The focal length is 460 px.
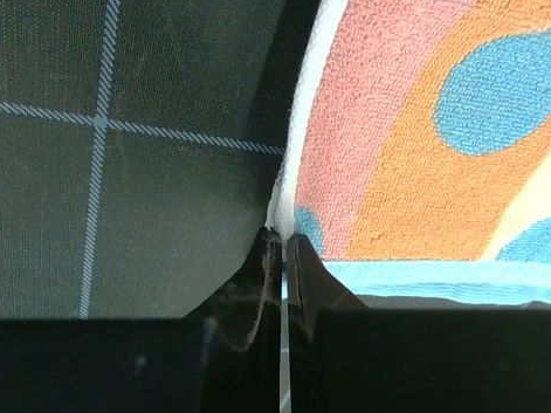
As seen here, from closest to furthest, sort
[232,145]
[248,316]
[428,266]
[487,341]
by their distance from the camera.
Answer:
[487,341] < [248,316] < [232,145] < [428,266]

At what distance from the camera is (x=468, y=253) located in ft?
0.585

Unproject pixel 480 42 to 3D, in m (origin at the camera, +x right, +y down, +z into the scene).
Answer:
(0.057, -0.045, 0.122)

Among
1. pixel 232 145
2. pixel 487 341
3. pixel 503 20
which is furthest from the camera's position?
pixel 232 145

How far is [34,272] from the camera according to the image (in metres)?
0.162

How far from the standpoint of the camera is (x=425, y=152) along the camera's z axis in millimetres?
145

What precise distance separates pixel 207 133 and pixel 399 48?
0.198 feet

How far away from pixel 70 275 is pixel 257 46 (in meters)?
0.105

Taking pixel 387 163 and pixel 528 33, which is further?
pixel 387 163

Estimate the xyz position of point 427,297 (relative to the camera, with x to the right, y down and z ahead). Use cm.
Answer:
(6.4, 3.8, 19.1)

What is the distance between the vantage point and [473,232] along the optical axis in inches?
6.75

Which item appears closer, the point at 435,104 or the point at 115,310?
the point at 435,104

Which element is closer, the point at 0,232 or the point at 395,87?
the point at 395,87

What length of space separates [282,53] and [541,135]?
0.091 metres

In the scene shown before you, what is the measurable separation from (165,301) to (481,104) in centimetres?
13.4

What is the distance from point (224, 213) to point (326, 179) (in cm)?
3.9

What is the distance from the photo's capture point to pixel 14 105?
124 millimetres

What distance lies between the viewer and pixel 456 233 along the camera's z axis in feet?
0.557

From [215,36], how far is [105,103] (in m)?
0.036

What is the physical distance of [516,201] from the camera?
165mm

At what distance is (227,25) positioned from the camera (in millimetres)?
118

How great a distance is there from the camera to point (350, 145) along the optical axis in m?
0.138

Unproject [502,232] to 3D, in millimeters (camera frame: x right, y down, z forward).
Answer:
(88, 10, 175)
